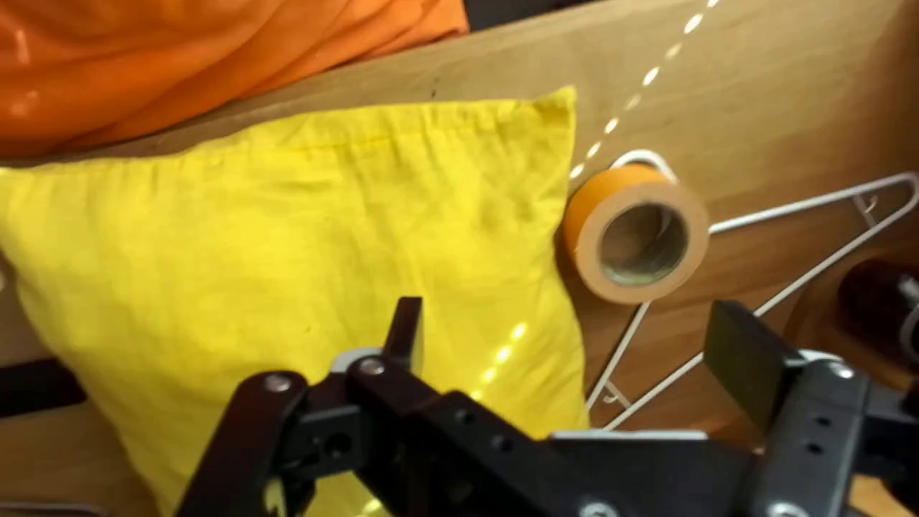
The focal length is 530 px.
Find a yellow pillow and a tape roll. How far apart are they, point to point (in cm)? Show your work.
Yellow pillow: at (322, 237), depth ~ 41.1 cm
Tape roll: at (588, 204), depth ~ 44.9 cm
Offset in the image plane ~ 21.8 cm
Depth offset = 44.9 - 41.1 = 3.8 cm
Distance = sqrt(offset in the image plane**2 + depth offset**2) = sqrt(21.8**2 + 3.8**2) = 22.1 cm
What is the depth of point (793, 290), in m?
0.555
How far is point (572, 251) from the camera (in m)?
0.458
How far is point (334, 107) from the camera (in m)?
0.431
